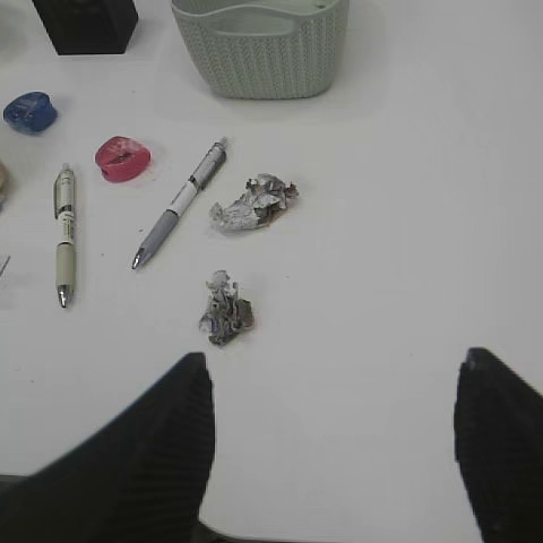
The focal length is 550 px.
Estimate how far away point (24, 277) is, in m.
0.41
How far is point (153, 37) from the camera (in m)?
0.60
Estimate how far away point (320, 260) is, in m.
0.41
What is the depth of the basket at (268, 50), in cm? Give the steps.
Physical size ≈ 13.4 cm
Edges: (188, 49), (341, 49)
Size in pixels = 341 - 188 = 153 px
Distance from the camera = focal length × physical size / size in pixels = 550 × 13.4 / 153 = 48.2 cm
